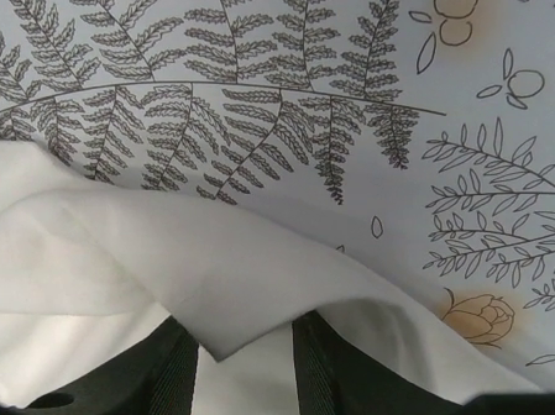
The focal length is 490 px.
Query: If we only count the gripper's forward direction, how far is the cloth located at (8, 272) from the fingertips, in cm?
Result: about 1.4 centimetres
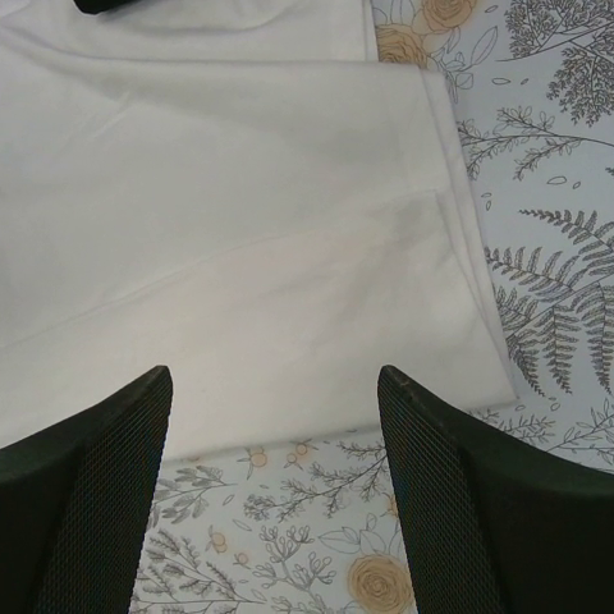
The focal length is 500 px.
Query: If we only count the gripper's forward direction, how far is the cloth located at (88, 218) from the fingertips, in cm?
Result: about 19.2 centimetres
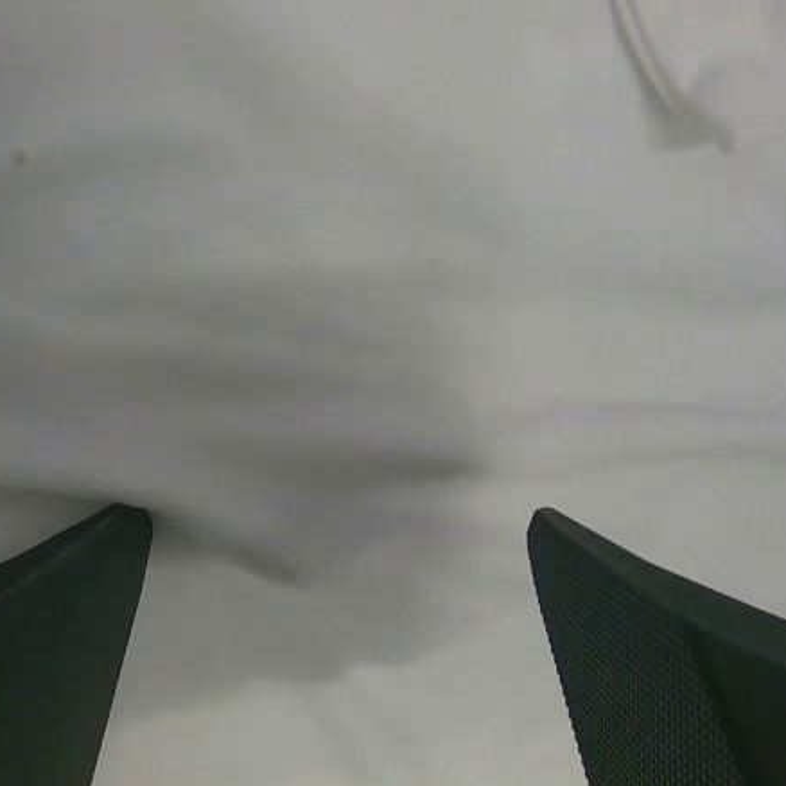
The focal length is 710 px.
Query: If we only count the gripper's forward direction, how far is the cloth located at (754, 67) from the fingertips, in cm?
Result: about 8.1 centimetres
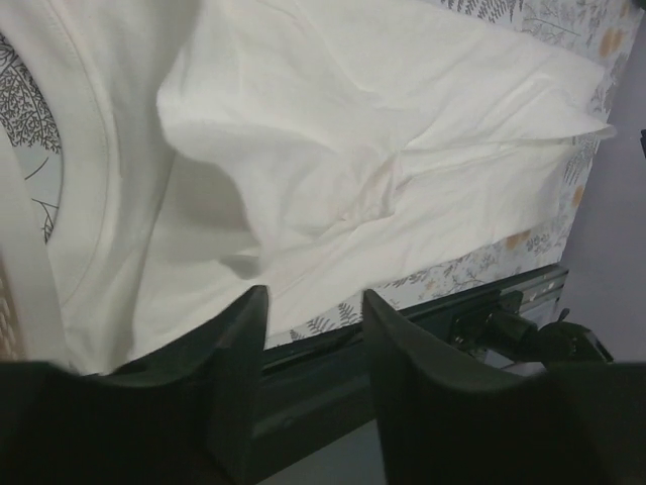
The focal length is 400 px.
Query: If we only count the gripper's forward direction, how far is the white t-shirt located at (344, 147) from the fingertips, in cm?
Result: about 17.5 centimetres
